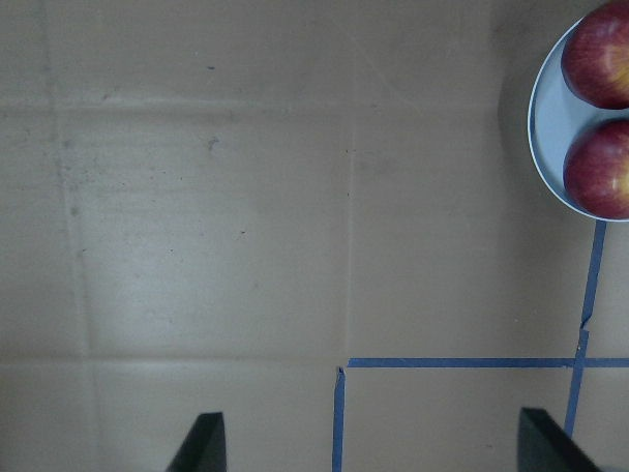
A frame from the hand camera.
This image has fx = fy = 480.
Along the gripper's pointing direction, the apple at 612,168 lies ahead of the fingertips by 216 millimeters.
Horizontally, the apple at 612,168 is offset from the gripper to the right.
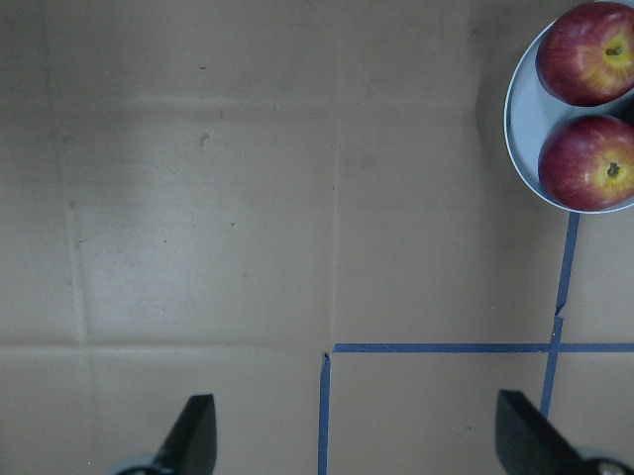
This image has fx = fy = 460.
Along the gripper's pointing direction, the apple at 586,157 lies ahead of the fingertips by 218 millimeters.
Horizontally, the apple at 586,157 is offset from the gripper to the right.
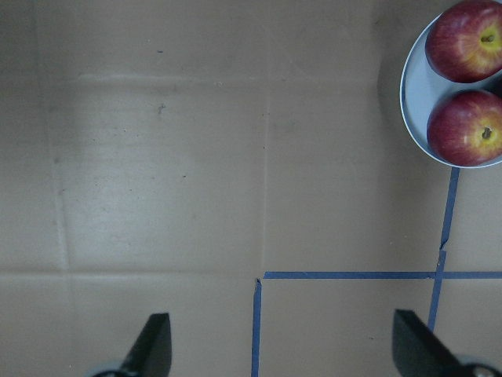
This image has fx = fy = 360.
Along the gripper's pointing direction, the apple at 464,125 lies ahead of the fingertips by 216 millimeters.
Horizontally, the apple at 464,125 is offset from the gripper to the right.
